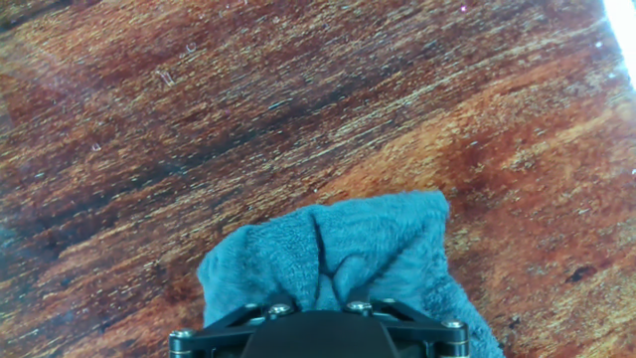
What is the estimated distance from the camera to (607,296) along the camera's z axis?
307 mm

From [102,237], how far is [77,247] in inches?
0.70

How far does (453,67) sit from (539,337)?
19.2cm

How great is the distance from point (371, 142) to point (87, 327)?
0.729 ft

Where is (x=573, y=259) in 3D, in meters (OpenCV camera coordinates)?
(0.171, 0.050, 0.306)

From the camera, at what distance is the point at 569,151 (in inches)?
12.01

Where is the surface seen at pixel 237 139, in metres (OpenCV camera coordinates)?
(-0.056, -0.030, 0.297)

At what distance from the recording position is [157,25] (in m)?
0.294

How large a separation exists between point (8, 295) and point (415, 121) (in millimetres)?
292

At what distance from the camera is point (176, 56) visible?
0.966 feet

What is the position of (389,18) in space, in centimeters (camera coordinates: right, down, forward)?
(4.5, -11.1, 29.9)

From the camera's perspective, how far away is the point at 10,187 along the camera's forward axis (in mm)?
292

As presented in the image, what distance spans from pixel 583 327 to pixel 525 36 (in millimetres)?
201

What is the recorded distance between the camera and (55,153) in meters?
0.292

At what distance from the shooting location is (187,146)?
11.63 inches

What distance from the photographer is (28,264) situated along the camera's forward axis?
293 mm

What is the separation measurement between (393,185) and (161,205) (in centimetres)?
15.4

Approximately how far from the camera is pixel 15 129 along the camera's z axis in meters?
0.291
